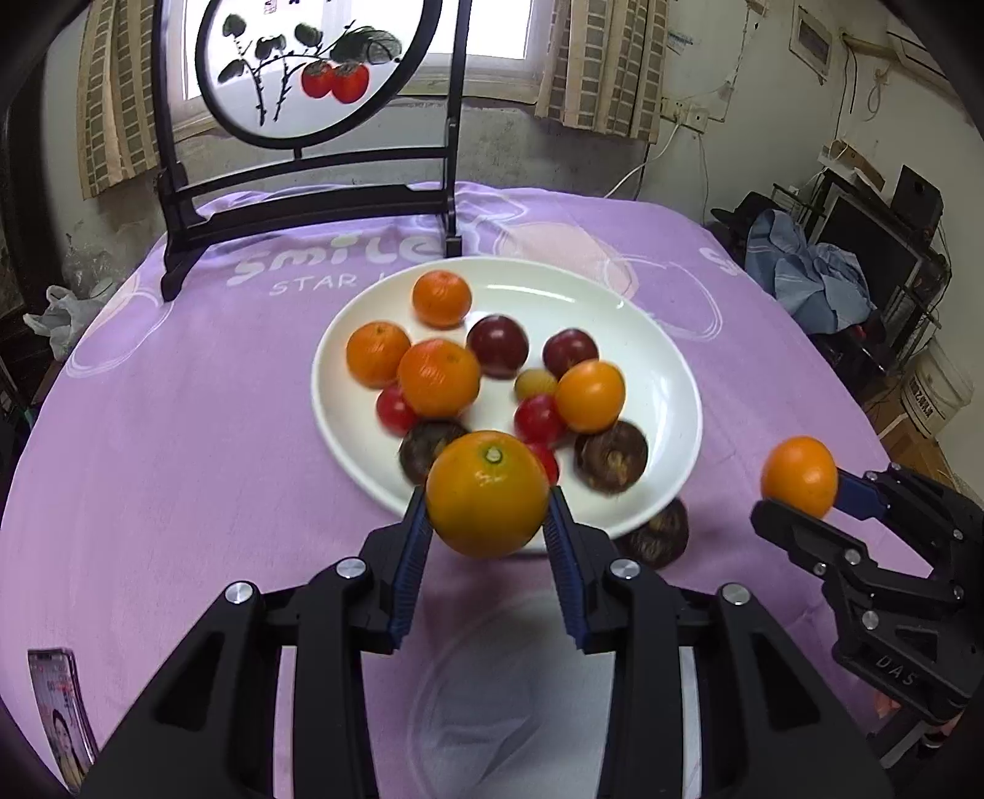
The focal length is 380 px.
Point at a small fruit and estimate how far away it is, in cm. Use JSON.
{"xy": [486, 484], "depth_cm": 9.5}
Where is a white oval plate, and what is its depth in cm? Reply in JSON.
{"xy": [545, 298], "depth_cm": 31.8}
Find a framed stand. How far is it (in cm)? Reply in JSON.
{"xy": [353, 203], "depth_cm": 37.1}
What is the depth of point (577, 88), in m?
0.589
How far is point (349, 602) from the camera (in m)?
0.070
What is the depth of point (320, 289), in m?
0.312
